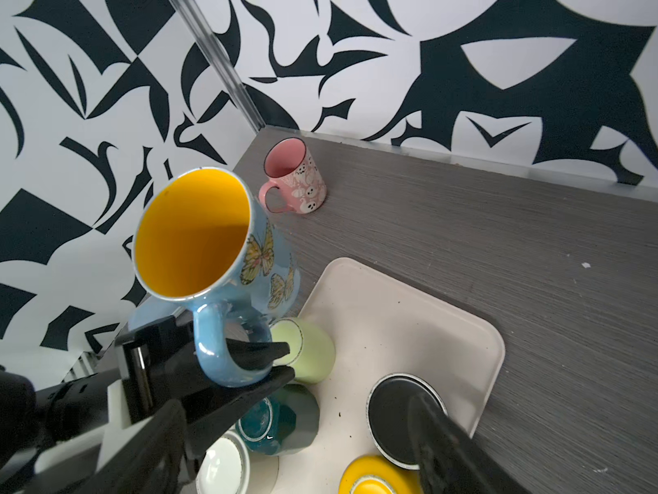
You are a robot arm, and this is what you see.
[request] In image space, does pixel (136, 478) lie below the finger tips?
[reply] Yes.
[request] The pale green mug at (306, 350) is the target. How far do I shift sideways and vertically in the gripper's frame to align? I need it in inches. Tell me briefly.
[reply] It's 0.6 inches right and 7.0 inches down.
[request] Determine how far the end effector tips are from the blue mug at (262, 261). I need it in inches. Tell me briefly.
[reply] That's about 3.4 inches.
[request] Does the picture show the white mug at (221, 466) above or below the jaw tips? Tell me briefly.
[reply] The white mug at (221, 466) appears below the jaw tips in the picture.
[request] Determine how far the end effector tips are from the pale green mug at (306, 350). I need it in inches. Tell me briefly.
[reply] That's about 10.5 inches.
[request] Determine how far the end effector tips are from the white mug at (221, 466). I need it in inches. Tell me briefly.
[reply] That's about 13.1 inches.
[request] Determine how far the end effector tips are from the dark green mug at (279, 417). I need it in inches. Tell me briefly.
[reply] That's about 10.3 inches.
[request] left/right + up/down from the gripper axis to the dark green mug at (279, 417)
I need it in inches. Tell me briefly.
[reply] Move 0.7 inches left and 8.6 inches down.
